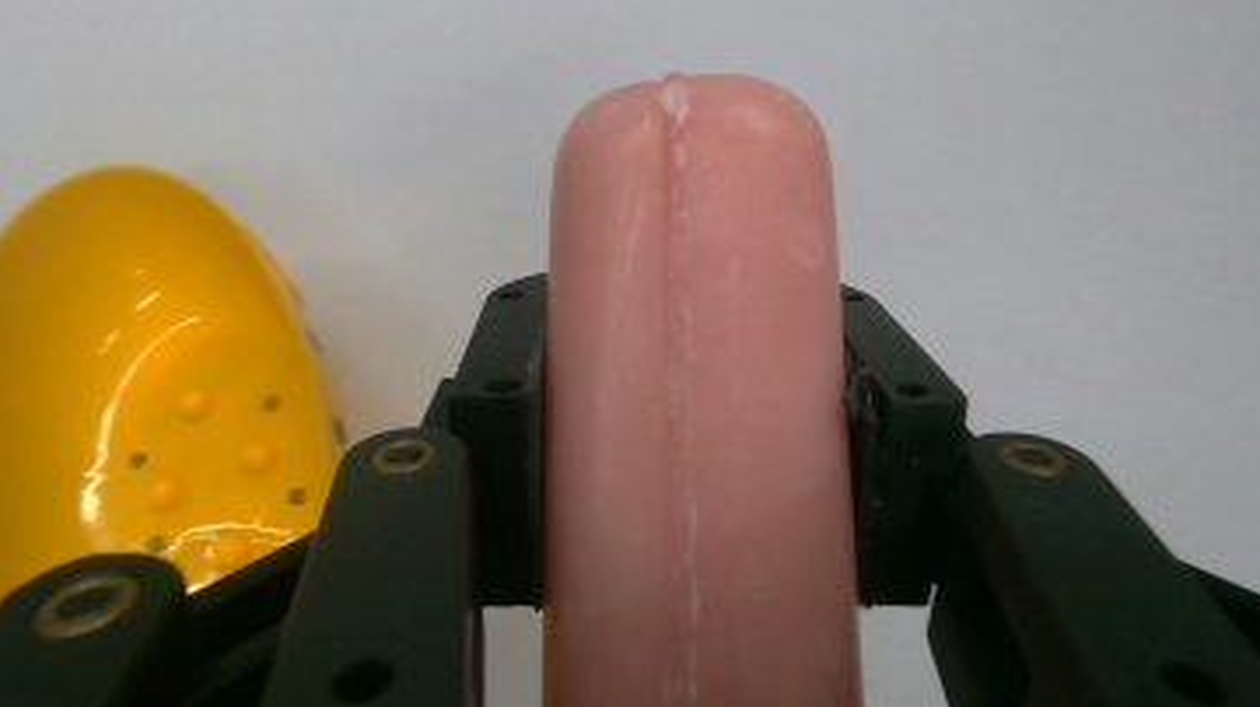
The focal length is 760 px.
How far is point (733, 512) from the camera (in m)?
0.077
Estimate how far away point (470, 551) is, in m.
0.065
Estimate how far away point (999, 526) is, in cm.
6.6
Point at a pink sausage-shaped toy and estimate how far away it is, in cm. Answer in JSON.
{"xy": [701, 603], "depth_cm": 7.5}
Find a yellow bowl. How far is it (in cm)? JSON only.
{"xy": [134, 432], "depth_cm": 17.2}
